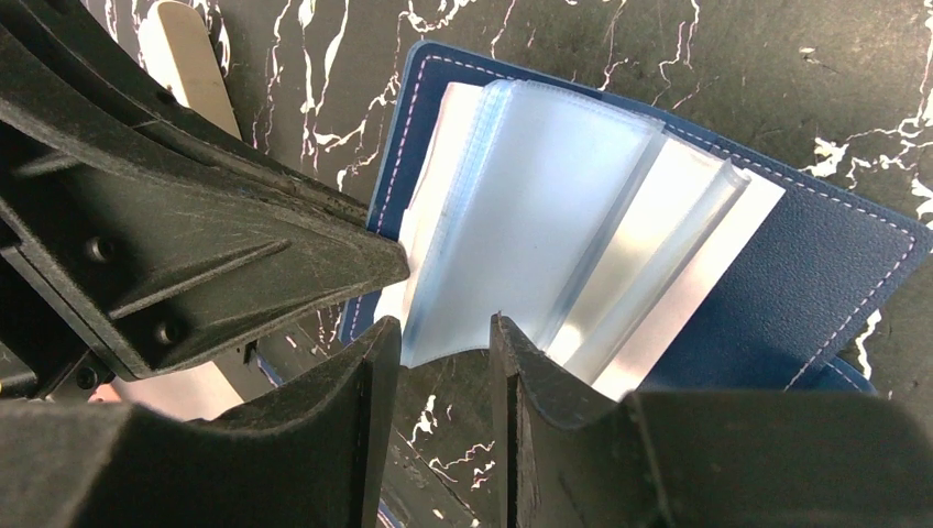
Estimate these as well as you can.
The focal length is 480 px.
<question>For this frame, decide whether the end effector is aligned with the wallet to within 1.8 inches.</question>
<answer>No</answer>
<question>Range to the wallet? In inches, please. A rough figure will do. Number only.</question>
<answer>5</answer>
